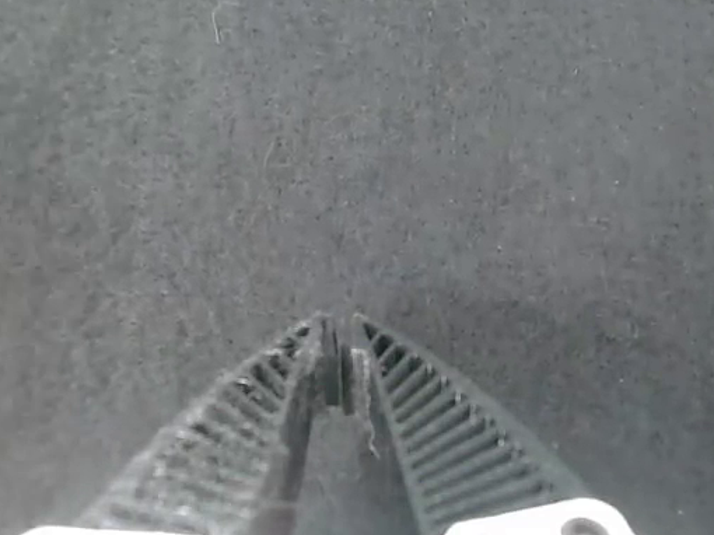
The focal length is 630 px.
[request] What's the length of the vector from point [13, 112] to point [108, 207] (inches)? Tell me briefly.
[reply] Approximately 1.3 in.
[request] Which is farther out, point [500, 486] or point [94, 90]? Tell me briefly.
[reply] Point [94, 90], it's more distant.
[request] What depth does the camera see point [178, 65] at (inches)? Tell me briefly.
[reply] It's about 6.1 in away.
[request] Please determine how far apart point [178, 65] and point [500, 486] are. Give it in inches. Tell me briefly.
[reply] 4.8 in or so.
[request] How far does the camera sit from point [13, 112] (inches)? Tell me briefly.
[reply] About 6.0 in.
